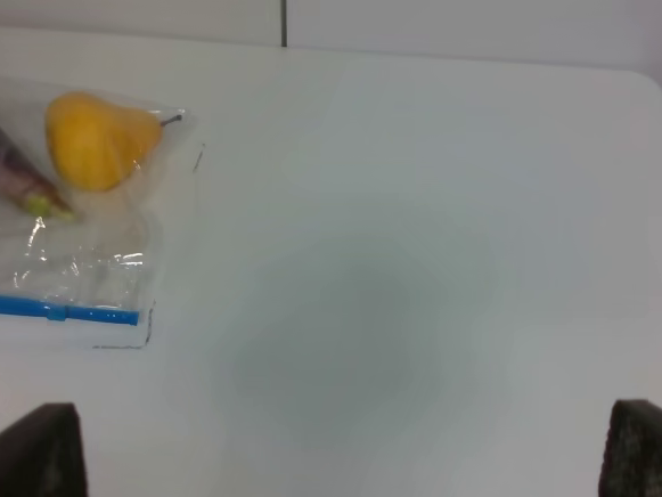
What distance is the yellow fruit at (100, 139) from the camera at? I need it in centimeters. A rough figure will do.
50
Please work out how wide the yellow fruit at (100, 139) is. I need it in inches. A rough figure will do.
3
